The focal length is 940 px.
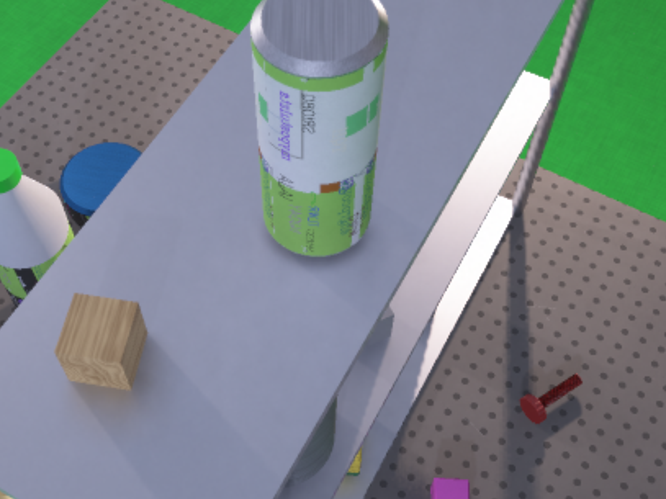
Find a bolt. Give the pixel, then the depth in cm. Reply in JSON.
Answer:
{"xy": [549, 398], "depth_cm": 76.5}

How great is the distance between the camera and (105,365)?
39.9cm

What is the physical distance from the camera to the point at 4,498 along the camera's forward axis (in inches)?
24.24

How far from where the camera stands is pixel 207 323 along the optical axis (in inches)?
17.22

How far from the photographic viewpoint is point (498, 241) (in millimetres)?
851

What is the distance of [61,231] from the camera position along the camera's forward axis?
27.30 inches

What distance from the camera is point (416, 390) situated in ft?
2.536

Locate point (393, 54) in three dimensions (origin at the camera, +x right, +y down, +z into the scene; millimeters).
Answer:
(34, -109, 530)

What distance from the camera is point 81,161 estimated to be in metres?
0.857

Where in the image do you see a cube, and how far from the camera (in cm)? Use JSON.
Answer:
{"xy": [102, 341], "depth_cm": 39.9}

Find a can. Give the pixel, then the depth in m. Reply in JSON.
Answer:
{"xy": [318, 110], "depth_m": 0.362}

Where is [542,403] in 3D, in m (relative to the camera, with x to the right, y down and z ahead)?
(0.166, 0.122, 0.762)

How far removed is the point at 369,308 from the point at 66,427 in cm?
14.7

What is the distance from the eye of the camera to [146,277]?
45.0 cm
